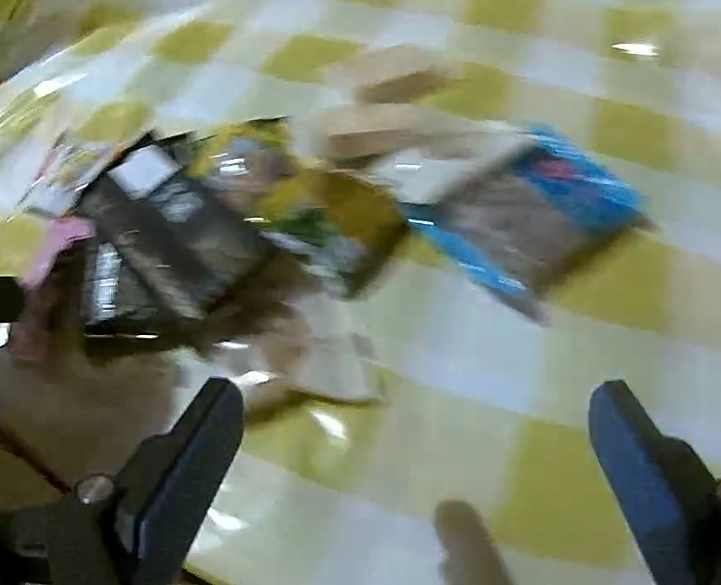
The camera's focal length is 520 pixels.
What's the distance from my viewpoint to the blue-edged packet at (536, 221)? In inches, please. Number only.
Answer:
9.1
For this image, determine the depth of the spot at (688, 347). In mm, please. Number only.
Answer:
208
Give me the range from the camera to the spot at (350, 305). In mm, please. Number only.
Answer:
236
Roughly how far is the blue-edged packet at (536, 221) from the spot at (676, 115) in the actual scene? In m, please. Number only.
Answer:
0.163
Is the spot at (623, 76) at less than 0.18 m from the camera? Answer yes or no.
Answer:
No.
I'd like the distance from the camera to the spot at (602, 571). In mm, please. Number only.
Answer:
166
